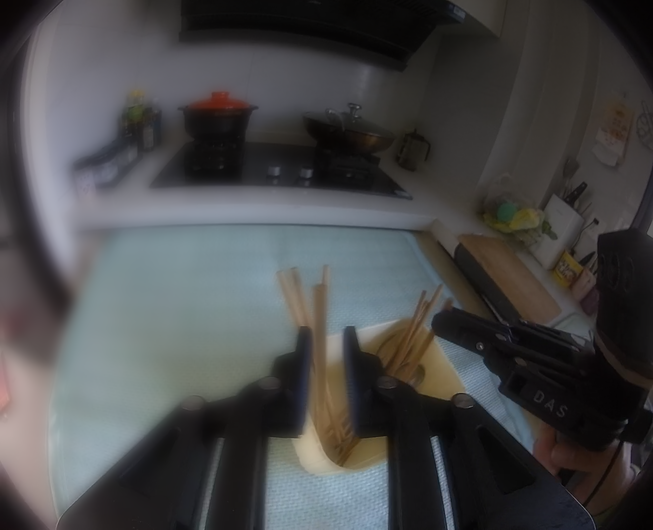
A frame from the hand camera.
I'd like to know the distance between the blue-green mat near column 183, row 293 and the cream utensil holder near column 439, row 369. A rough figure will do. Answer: 39 centimetres
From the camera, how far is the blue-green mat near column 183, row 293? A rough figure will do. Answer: 38 centimetres
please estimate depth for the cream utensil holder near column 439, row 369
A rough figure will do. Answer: 24 centimetres
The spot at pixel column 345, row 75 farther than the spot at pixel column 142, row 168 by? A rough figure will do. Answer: 23 centimetres
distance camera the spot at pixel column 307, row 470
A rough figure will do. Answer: 22 centimetres
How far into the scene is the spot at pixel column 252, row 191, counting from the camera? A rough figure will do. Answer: 56 centimetres
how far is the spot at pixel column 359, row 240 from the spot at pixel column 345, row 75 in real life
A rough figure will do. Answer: 76 centimetres
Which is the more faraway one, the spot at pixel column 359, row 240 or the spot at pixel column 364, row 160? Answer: the spot at pixel column 364, row 160
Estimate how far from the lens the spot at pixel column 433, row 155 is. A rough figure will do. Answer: 94 centimetres
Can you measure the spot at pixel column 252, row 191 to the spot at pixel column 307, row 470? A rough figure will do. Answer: 56 centimetres
